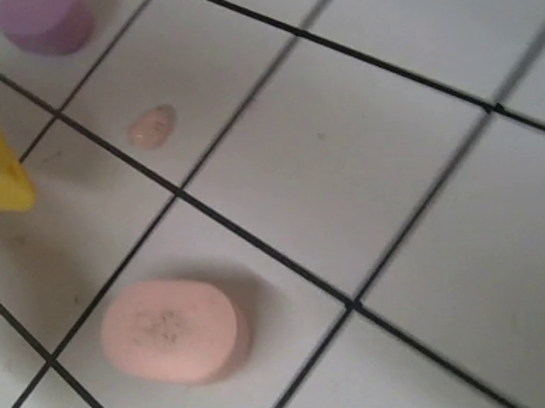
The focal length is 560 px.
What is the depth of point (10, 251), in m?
0.294
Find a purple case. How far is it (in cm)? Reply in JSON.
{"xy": [45, 16], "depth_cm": 31.3}
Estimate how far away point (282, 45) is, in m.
0.276
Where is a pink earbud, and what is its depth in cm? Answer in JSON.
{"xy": [152, 127], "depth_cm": 27.6}
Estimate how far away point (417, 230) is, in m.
0.221
